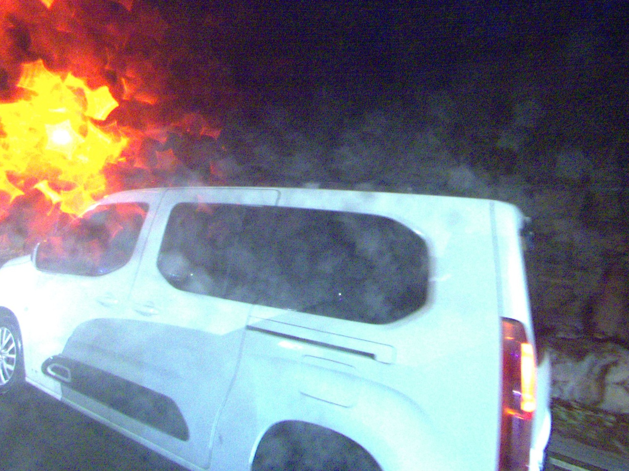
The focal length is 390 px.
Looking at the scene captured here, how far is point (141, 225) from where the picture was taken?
8.43 feet

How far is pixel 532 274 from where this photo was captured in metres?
1.41

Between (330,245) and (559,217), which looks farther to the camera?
(559,217)

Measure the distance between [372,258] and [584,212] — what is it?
418 cm

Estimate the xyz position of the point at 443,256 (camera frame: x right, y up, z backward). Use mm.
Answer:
(514, -83, -1551)

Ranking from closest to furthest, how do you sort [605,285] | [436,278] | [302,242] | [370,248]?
[436,278], [370,248], [302,242], [605,285]

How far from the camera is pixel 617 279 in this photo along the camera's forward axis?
4274 mm

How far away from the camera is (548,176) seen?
25.6 ft

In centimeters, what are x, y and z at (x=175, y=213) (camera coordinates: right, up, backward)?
(-86, 13, -240)

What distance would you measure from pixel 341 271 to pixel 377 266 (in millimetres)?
180

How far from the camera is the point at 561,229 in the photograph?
468 cm

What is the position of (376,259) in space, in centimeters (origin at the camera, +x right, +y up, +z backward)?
(27, -10, -172)

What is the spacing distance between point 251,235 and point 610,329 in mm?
4281

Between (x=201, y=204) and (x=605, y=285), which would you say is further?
(x=605, y=285)

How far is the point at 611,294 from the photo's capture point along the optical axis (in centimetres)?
424

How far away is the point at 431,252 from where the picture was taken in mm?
1504

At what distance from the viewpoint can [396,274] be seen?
1630mm

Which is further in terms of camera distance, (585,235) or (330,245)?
(585,235)

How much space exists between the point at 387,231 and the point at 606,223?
161 inches

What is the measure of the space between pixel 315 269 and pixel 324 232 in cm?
21

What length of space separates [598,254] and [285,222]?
427 centimetres

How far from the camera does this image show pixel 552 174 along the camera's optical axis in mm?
7807

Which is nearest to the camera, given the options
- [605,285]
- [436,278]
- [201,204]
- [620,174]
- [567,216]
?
[436,278]
